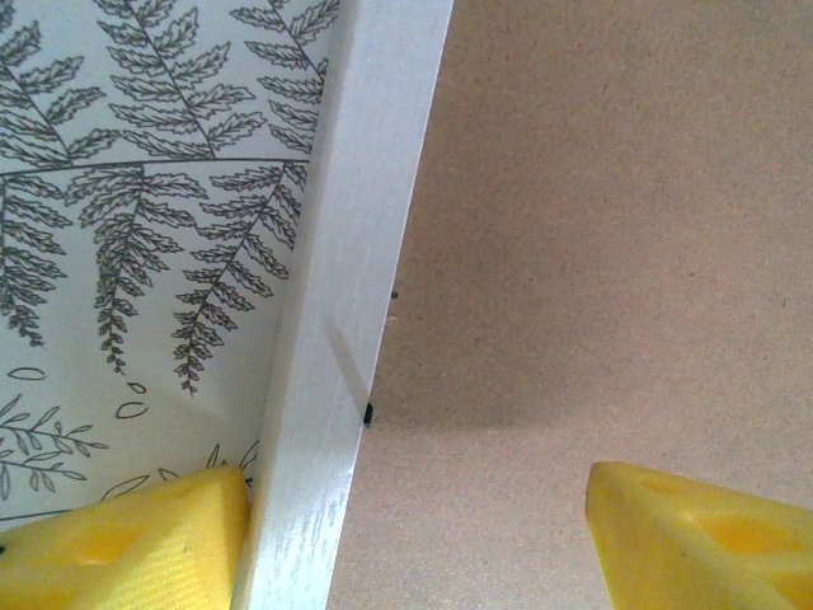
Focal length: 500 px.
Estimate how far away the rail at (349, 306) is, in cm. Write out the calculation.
Physical span ≈ 1.9 cm
Edges: (295, 295), (386, 314)
Span in pixels = sqrt((386 - 295)^2 + (314 - 295)^2) = 93 px
Depth = focal length * physical span / span in pixels = 500 * 1.9 / 93 = 10.2 cm
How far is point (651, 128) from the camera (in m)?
0.111
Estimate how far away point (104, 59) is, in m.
0.077
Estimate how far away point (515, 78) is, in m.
0.098
